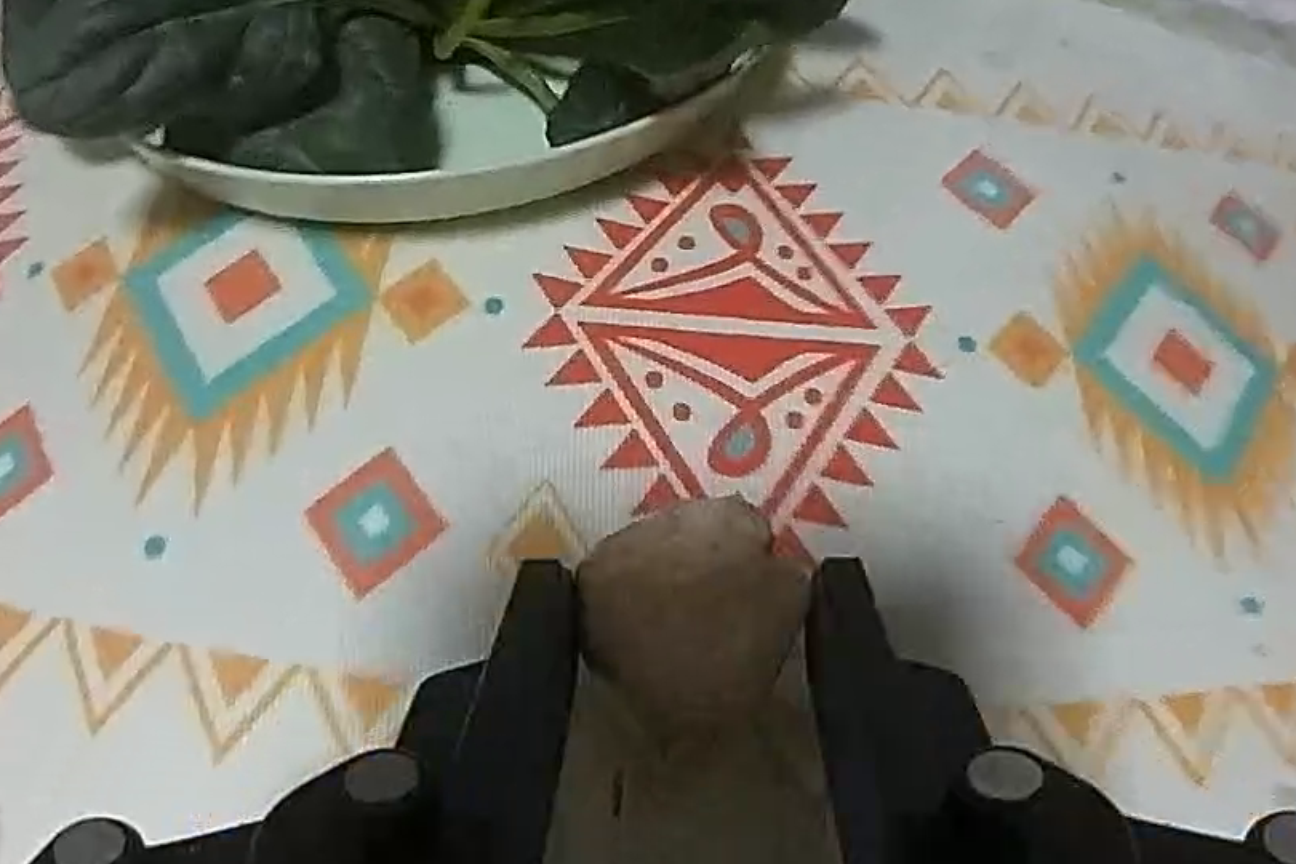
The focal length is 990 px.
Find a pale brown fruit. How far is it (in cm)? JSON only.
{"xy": [690, 629], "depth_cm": 10.8}
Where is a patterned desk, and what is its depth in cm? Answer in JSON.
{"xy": [1015, 690], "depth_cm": 13.7}
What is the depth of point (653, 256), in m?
0.183
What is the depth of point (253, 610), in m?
0.131
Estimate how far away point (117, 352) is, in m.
0.156
